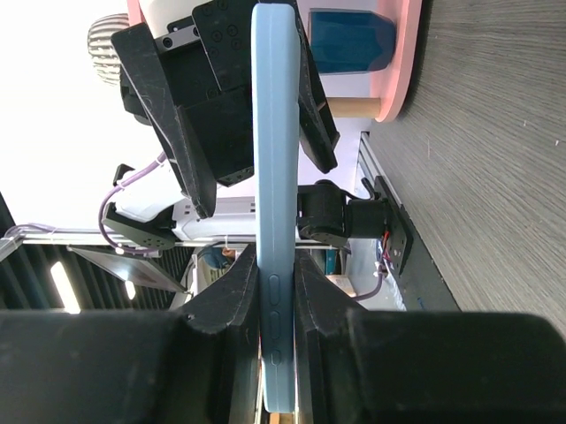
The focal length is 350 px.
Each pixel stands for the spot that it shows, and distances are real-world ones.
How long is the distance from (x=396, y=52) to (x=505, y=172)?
9.94 inches

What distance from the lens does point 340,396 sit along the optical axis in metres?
0.046

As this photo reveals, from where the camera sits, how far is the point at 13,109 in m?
0.762

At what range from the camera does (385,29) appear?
433 millimetres

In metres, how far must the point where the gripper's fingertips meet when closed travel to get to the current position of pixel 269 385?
0.052

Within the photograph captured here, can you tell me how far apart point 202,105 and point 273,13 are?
138mm

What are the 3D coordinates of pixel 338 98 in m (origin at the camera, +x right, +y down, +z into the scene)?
(0.081, -0.170, 0.518)

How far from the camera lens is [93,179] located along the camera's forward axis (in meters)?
0.853

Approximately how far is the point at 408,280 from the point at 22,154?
90.0 cm

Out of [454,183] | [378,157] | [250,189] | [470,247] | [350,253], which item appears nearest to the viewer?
[470,247]

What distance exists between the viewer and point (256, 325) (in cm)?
9.9

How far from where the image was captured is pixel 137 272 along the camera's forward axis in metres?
0.934

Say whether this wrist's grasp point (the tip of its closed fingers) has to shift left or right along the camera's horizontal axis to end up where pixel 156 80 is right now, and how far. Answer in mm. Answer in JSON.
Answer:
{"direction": "left", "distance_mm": 67}

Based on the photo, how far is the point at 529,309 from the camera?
0.227m

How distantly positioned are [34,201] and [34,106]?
26.4 centimetres

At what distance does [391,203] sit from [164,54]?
406mm

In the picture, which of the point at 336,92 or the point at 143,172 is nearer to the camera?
the point at 143,172

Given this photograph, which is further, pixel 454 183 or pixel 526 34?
pixel 454 183

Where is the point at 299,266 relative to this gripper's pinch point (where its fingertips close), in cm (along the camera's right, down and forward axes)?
(0.8, 0.0, -3.7)

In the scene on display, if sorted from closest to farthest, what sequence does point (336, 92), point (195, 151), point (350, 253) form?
point (195, 151) → point (336, 92) → point (350, 253)

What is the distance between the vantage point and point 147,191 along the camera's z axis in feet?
1.464

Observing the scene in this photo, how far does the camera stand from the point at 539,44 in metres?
0.223

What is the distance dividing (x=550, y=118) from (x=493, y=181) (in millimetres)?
68

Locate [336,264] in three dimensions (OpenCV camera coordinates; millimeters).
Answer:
(146, 149, 973)

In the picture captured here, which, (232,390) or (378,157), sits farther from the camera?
(378,157)

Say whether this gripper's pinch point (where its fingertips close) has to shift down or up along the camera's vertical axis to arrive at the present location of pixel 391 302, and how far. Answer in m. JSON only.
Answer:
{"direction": "down", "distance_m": 0.122}

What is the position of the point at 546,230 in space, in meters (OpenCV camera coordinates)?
(0.163, 0.012, 0.212)
